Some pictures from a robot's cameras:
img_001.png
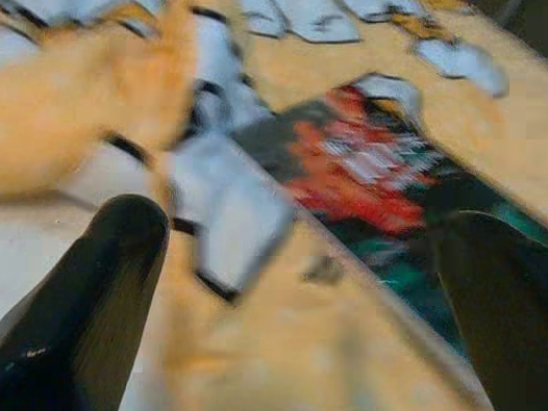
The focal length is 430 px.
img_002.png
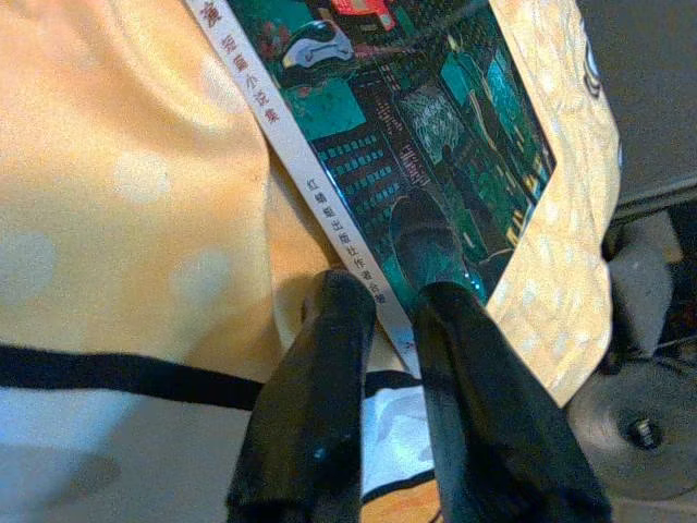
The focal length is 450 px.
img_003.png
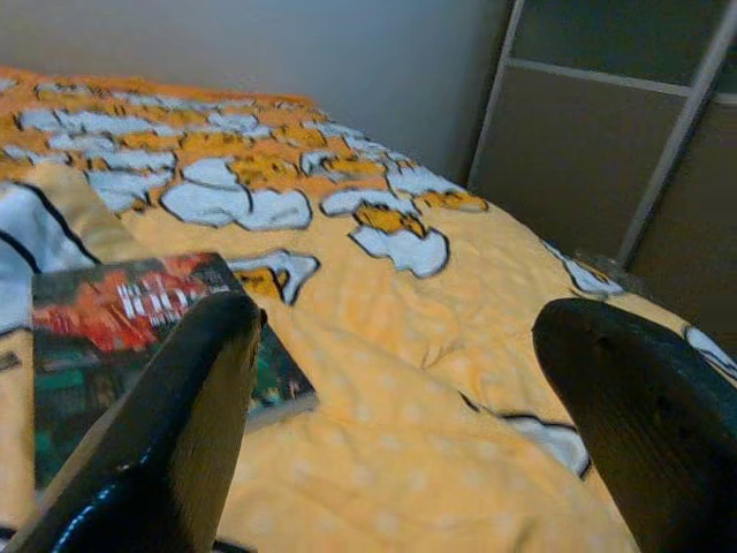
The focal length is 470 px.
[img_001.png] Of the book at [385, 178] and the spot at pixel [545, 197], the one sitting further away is the spot at pixel [545, 197].
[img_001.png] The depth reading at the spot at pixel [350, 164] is 11 in.
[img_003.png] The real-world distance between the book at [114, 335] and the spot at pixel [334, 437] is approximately 6 in.
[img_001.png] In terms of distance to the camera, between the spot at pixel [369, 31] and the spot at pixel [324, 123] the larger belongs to the spot at pixel [369, 31].
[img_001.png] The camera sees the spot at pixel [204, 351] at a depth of 7 in.
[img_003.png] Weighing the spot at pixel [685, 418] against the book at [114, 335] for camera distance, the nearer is the spot at pixel [685, 418].
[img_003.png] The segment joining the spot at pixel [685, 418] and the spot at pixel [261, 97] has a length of 51 in.
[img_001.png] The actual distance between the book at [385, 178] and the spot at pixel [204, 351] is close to 6 in.
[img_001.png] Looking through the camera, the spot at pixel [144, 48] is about 10 in away.
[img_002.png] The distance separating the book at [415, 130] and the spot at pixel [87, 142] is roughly 3 in.
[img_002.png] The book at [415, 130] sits 5 in from the camera.
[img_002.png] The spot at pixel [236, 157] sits 3 in from the camera.
